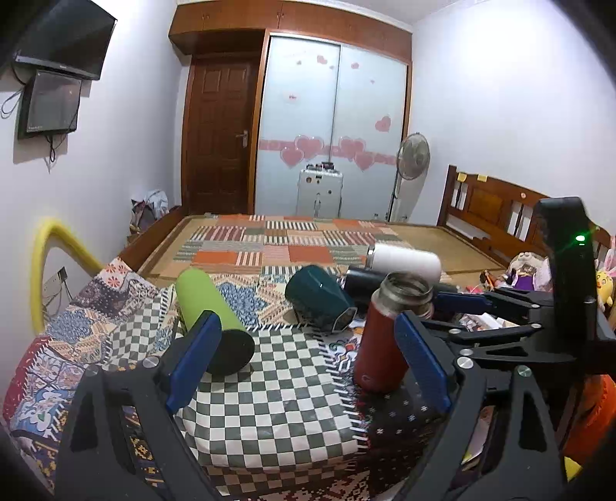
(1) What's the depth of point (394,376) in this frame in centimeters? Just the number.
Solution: 20.1
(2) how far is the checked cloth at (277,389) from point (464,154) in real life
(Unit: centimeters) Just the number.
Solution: 192.4
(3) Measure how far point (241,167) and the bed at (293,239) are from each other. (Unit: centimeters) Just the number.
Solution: 184.0
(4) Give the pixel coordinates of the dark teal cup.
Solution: (320,301)
